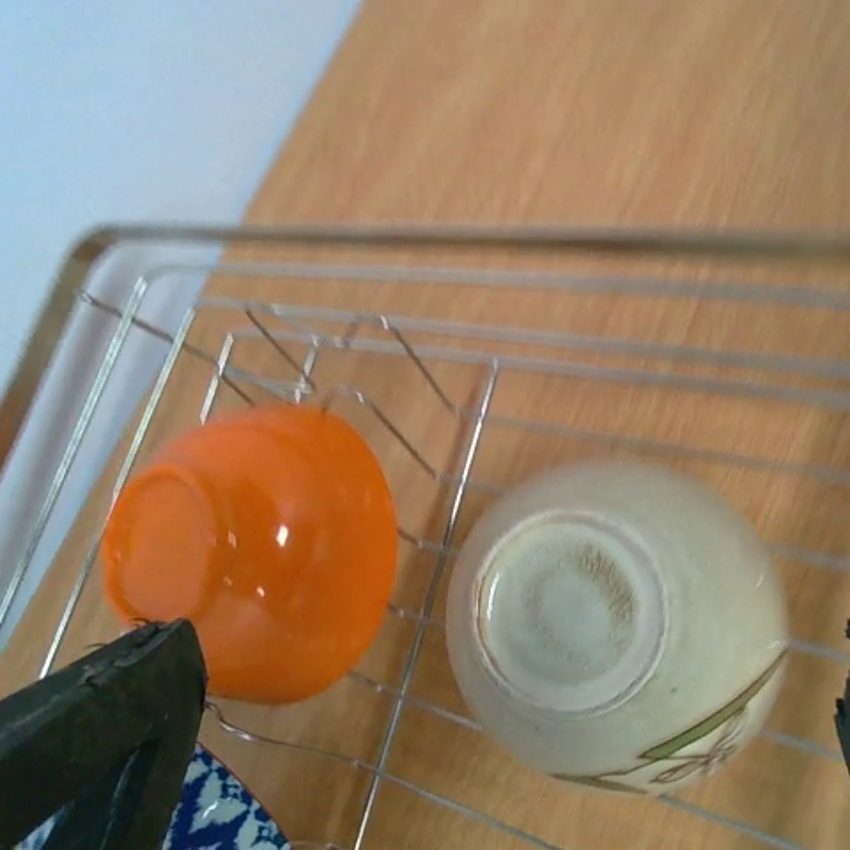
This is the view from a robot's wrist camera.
<question>Would the gripper have to move left or right to meet the round orange bowl seen at (254, 551)?</question>
<answer>left</answer>
